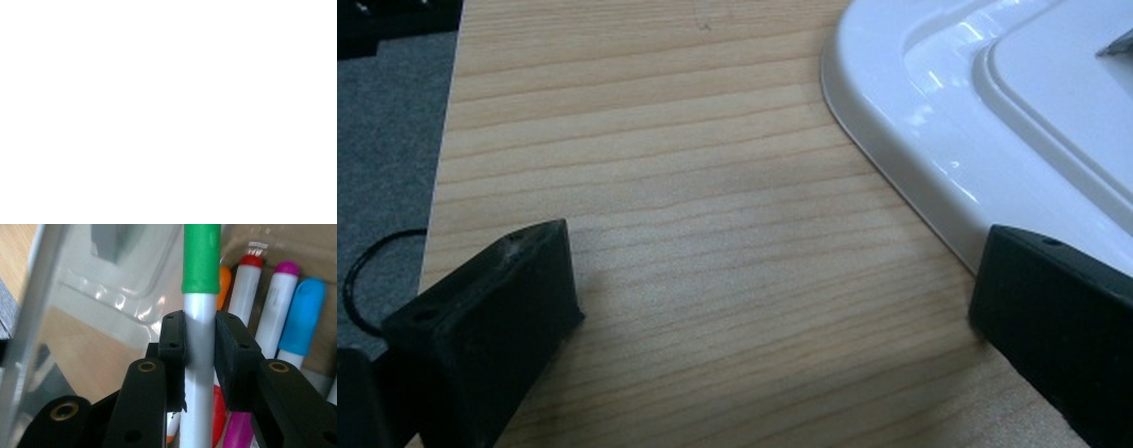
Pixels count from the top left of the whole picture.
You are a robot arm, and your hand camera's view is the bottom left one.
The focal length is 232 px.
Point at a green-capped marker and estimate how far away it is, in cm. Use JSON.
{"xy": [201, 257], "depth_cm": 9.6}
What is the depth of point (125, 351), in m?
0.20
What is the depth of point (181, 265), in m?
0.18
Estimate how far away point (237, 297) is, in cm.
15.3
